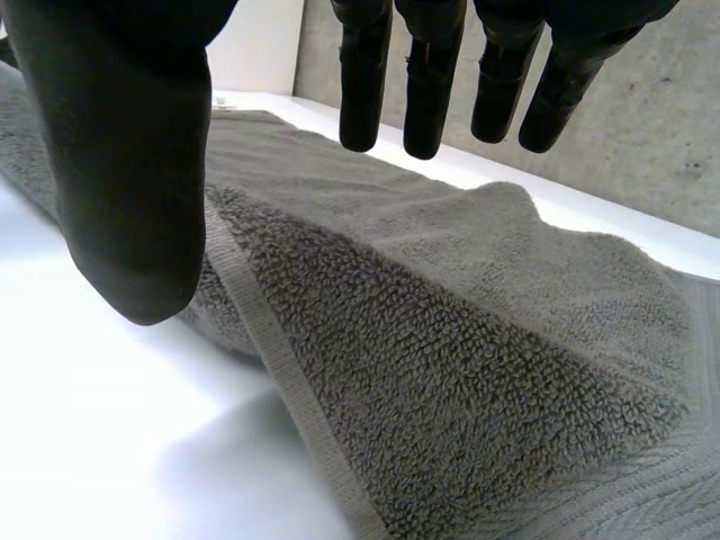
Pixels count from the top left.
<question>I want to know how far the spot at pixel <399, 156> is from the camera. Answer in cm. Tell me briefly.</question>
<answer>From where the picture was taken, the spot at pixel <399, 156> is about 63.7 centimeters away.</answer>
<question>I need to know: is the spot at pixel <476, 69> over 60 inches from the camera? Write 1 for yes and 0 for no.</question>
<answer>0</answer>
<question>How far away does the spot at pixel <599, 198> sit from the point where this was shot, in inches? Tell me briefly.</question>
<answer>The spot at pixel <599, 198> appears at a camera distance of 25.5 inches.</answer>
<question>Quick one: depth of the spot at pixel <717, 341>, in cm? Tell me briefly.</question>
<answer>The camera sees the spot at pixel <717, 341> at a depth of 26.8 centimeters.</answer>
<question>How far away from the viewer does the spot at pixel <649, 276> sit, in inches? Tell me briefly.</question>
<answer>From the lens, the spot at pixel <649, 276> is about 12.1 inches away.</answer>
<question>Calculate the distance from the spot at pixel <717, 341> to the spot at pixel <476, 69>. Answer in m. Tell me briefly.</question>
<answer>Straight-line distance, the spot at pixel <717, 341> to the spot at pixel <476, 69>: 0.598 meters.</answer>
